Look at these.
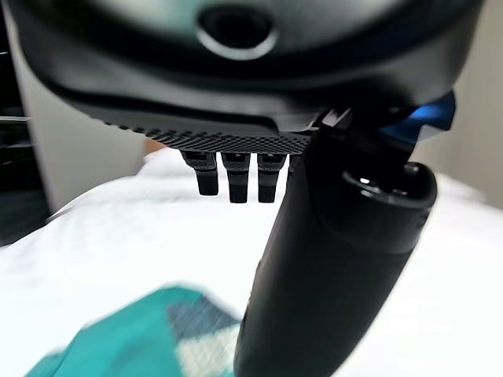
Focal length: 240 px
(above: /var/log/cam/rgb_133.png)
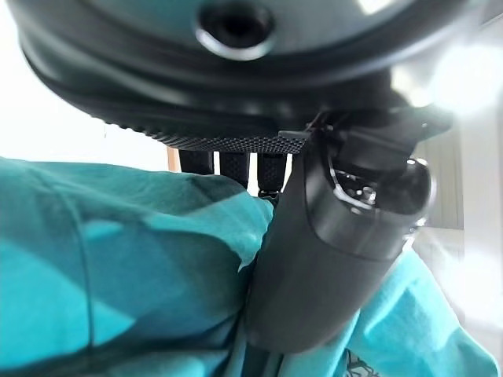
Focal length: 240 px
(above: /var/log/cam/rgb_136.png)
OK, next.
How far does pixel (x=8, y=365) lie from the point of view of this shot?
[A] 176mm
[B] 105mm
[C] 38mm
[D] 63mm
D
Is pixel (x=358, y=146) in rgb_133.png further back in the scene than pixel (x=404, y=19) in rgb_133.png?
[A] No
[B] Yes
B
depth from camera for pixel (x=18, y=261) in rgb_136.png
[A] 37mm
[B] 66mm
B
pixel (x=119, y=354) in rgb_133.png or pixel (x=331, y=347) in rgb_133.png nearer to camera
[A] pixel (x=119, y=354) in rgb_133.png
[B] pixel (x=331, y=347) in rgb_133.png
B
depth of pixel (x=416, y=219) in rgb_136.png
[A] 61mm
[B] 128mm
A
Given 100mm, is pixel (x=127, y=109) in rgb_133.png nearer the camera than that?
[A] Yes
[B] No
A
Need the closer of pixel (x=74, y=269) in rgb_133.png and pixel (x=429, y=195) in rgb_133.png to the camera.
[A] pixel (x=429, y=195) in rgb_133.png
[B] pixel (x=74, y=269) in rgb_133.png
A
